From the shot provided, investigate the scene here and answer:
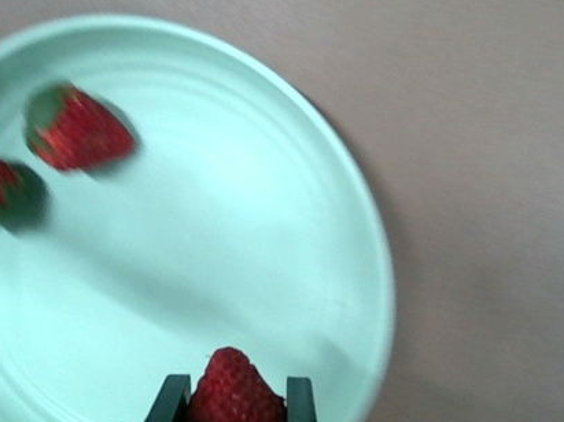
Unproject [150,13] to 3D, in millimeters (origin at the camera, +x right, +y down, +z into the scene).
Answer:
(-51, -76, 204)

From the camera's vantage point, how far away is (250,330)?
0.704ft

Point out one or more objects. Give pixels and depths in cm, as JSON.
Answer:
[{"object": "red strawberry", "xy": [233, 413], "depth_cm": 13.6}, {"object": "mint-green plate", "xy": [280, 221], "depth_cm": 20.5}]

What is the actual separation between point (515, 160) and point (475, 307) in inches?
2.26

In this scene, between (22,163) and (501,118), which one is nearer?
(501,118)

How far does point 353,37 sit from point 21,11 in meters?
0.13

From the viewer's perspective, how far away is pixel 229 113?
0.643ft

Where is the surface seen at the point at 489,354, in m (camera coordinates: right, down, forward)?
(0.081, 0.056, 0.208)

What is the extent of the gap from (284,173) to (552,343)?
0.399ft

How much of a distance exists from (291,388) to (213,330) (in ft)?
0.24

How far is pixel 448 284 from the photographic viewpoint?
20.5cm

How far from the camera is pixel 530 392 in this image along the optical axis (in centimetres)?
20.8

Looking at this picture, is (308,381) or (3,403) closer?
(308,381)

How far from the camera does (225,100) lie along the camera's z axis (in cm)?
19.5

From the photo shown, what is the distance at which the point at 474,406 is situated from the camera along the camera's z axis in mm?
213

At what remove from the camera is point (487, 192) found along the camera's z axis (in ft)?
0.65

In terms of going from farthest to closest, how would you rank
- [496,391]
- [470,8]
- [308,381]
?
[496,391] → [470,8] → [308,381]

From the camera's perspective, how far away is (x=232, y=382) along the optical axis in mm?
143
